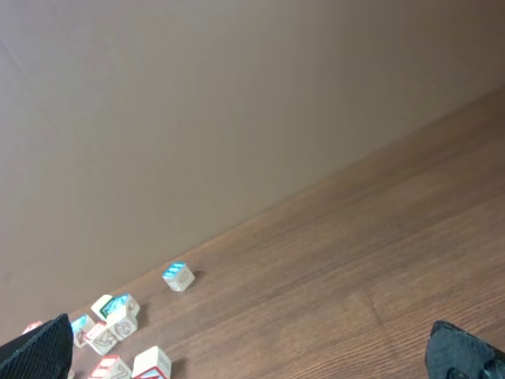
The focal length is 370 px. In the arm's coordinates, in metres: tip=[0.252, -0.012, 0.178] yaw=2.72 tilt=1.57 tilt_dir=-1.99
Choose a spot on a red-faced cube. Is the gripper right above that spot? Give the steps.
Red-faced cube: pixel (153, 364)
Spot straight below the gripper: below the picture
Gap right in the picture: about -0.197 m
Gap up in the picture: about 0.202 m
Picture right, in the arm's axes = (cos(yaw), sin(yaw)) = (cos(2.72), sin(2.72)) = (-0.912, 0.409)
Picture up, in the arm's axes = (-sin(yaw), cos(yaw)) = (-0.409, -0.912)
Move = gap right * picture right + gap up * picture up = -0.197 * (-0.912, 0.409) + 0.202 * (-0.409, -0.912) = (0.097, -0.265) m
Target = tip + move = (0.252, -0.012) + (0.097, -0.265) = (0.349, -0.277) m
Distance to move = sqrt(0.097^2 + (-0.265)^2) = 0.282 m
Lined up (within 0.02 m)? 0.282 >= 0.02, so no
